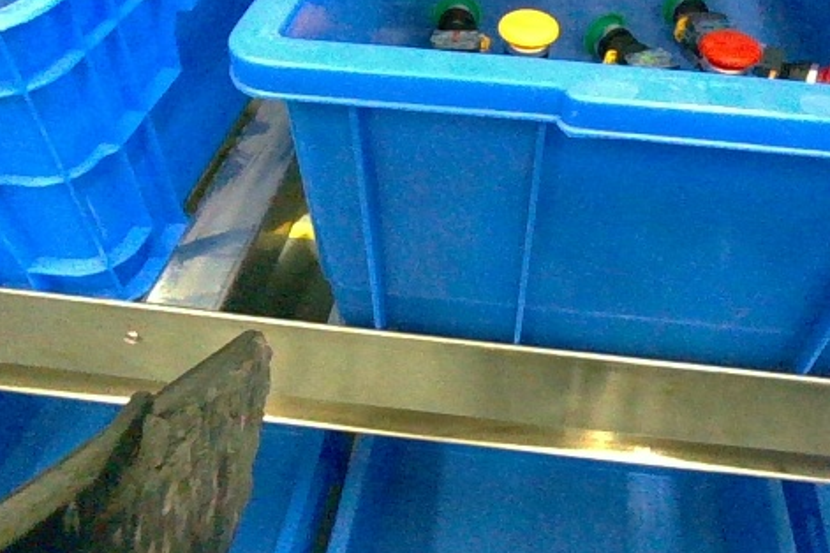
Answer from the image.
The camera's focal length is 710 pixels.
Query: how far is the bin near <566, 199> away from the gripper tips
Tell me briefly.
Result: The gap is 6.6 inches.
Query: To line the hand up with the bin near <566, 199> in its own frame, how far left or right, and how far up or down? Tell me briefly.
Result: You'd move 0.8 inches to the right and 2.3 inches down.
